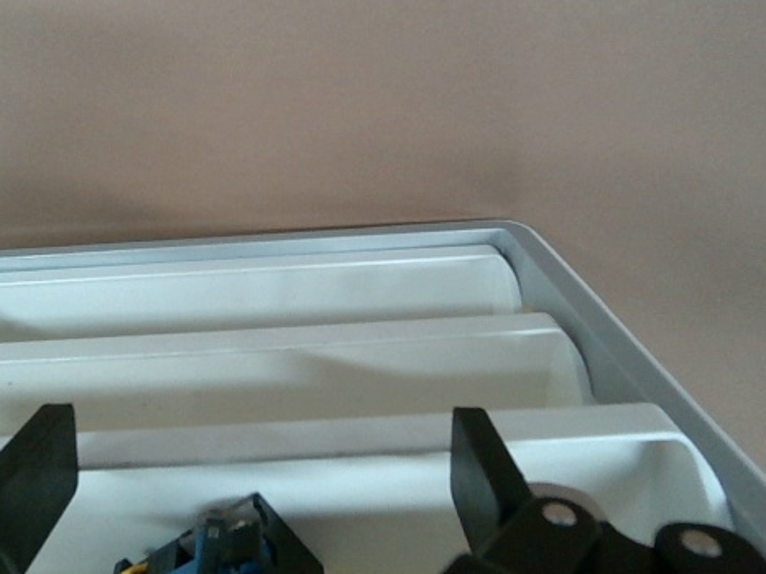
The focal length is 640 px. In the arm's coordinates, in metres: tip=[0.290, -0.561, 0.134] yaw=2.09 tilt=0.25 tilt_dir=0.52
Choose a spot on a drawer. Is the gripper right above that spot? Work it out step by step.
Drawer: pixel (267, 476)
Going straight down, the gripper lands at: (264, 443)
Offset right in the picture: about 0.001 m
Offset up in the picture: about -0.002 m
Picture right, in the arm's axes = (cos(yaw), sin(yaw)) = (cos(2.09), sin(2.09)) = (-0.496, 0.868)
Picture up, in the arm's axes = (-sin(yaw), cos(yaw)) = (-0.868, -0.496)
Move = offset right * picture right + offset up * picture up = 0.001 * (-0.496, 0.868) + (-0.002) * (-0.868, -0.496) = (0.001, 0.002) m
Target = tip + move = (0.290, -0.561) + (0.001, 0.002) = (0.291, -0.559) m
Length of the move = sqrt(0.001^2 + 0.002^2) = 0.002 m
Lined up (within 0.02 m)? 0.002 < 0.02, so yes
